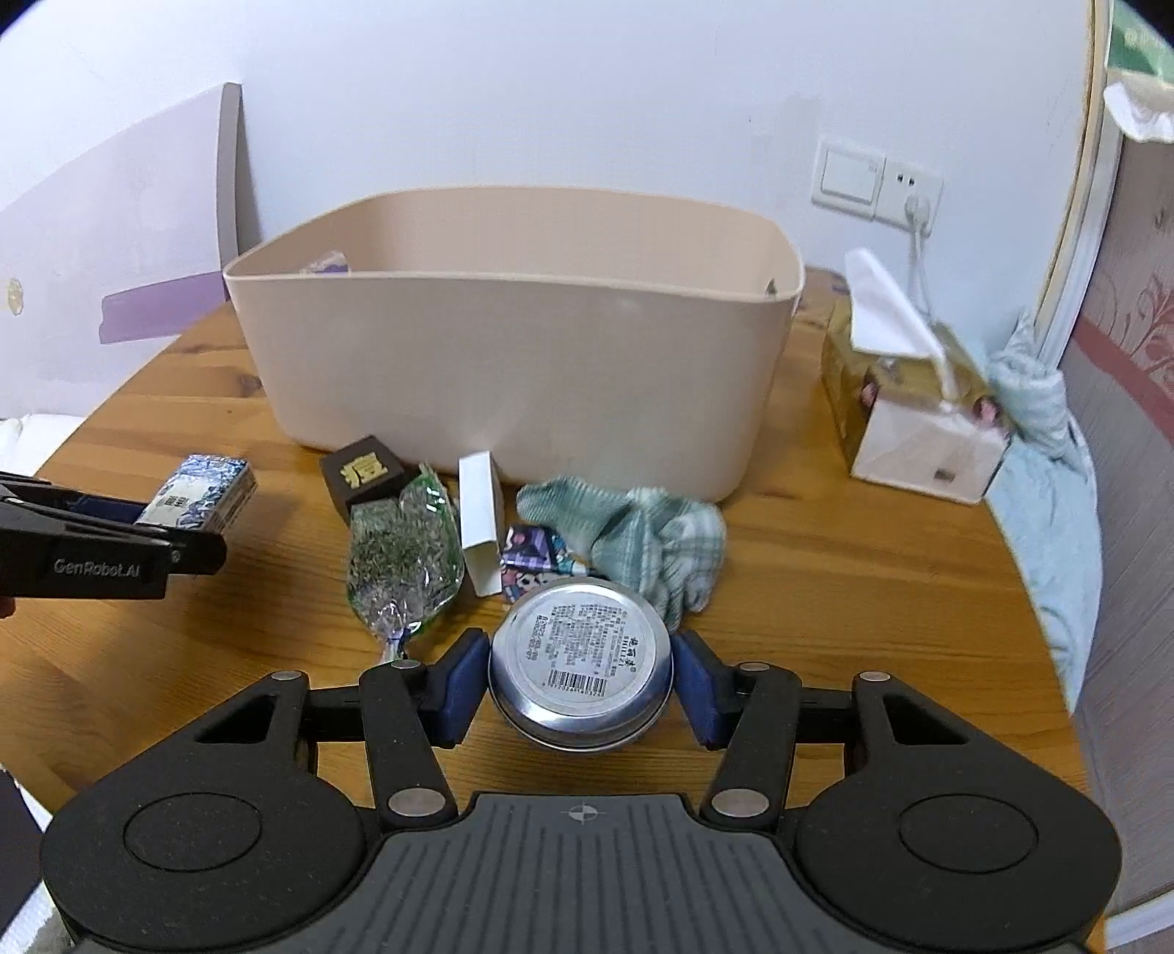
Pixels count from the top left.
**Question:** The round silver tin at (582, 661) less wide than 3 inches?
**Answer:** yes

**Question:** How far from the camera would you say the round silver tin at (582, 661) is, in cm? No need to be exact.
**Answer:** about 13 centimetres

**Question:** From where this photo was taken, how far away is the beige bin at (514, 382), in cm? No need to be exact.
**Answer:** about 22 centimetres

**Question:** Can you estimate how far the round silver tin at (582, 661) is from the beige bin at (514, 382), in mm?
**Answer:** about 132 millimetres

